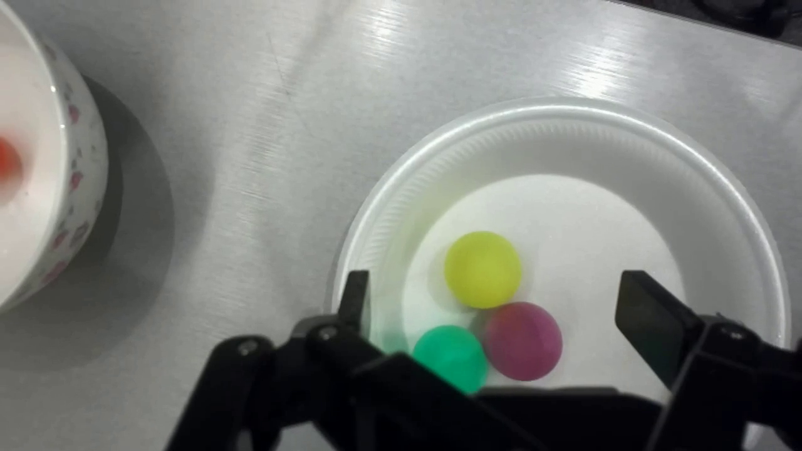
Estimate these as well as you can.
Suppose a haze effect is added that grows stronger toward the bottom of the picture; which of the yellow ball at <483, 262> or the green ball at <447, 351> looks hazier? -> The green ball.
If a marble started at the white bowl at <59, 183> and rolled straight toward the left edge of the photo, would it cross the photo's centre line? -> No.
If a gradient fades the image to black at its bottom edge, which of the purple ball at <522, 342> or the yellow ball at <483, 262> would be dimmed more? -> The purple ball.
